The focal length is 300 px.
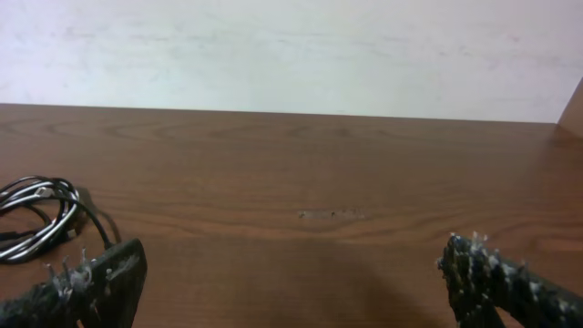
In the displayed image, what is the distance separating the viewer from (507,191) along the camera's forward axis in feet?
1.336

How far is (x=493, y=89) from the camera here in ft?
1.890

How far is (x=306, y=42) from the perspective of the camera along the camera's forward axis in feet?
1.766

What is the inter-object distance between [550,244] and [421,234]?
142 millimetres

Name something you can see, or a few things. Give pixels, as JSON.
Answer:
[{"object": "cables", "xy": [41, 227]}]

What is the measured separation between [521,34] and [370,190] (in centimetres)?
42.4

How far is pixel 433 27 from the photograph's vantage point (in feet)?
1.711

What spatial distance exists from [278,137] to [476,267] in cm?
45.9

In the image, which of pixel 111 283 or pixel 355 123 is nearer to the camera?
pixel 111 283

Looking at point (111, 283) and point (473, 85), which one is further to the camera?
point (473, 85)

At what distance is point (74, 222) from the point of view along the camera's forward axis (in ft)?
1.105

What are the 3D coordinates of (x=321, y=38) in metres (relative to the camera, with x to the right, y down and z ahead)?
(0.059, -0.225, 0.535)

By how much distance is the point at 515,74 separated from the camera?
559 millimetres

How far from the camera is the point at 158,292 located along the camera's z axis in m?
0.267

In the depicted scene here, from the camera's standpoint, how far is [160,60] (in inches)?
22.08

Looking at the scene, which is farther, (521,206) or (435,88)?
(435,88)

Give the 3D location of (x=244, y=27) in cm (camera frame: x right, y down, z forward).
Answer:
(-7.9, -24.2, 52.7)

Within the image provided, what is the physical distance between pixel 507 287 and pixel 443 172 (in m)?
0.419
